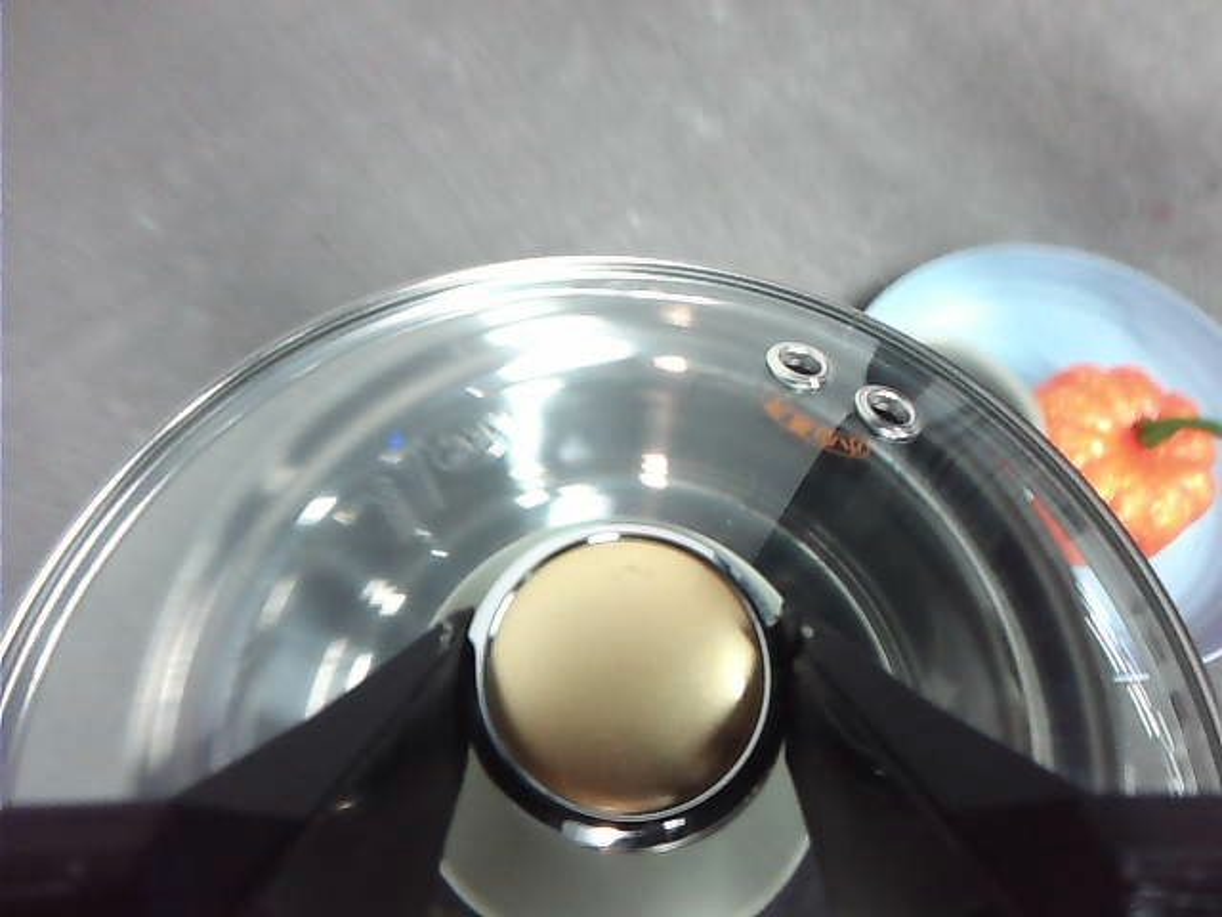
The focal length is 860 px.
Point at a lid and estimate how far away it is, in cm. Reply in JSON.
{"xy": [430, 453], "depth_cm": 18.7}
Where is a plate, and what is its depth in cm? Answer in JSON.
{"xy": [1041, 310], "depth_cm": 41.9}
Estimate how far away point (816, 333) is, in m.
0.19
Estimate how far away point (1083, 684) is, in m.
0.16
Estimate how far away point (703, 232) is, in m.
0.44
